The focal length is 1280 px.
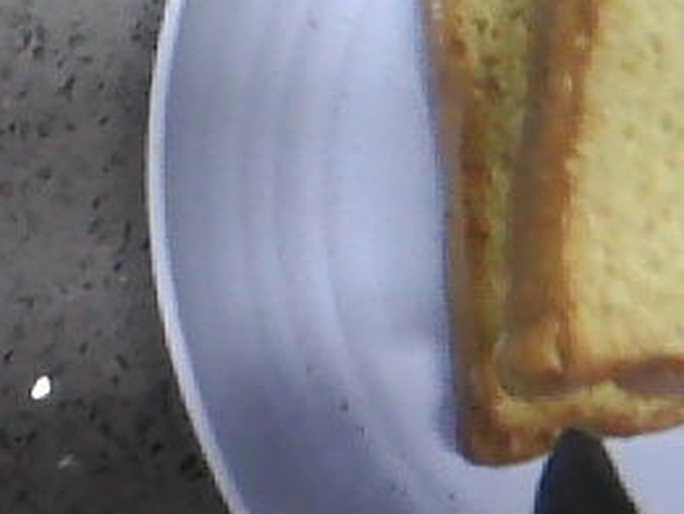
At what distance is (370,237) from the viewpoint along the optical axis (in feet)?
0.75

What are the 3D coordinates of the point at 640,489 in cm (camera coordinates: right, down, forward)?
(5.2, 4.0, 22.9)

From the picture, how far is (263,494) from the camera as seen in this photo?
197 mm

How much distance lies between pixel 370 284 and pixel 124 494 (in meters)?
0.06

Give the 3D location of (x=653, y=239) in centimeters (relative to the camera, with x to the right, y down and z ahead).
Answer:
(4.0, -0.2, 17.0)

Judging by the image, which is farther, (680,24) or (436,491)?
(436,491)

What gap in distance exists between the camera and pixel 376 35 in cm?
23.3

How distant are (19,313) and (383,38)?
81mm

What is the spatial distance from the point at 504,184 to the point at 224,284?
0.05 m

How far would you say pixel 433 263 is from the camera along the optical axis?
0.757 feet

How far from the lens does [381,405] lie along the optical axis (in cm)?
22.5

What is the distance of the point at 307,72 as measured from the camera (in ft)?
0.75

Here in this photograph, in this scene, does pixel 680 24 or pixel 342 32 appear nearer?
pixel 680 24

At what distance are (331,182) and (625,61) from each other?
67 mm

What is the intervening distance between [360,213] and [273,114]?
0.077 feet

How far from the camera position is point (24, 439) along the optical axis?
0.718 ft

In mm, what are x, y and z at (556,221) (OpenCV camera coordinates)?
(27, -4, 169)

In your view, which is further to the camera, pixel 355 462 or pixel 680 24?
pixel 355 462

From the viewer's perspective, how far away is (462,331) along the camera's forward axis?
0.22m

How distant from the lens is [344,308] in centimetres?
22.4

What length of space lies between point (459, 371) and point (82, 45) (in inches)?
3.51
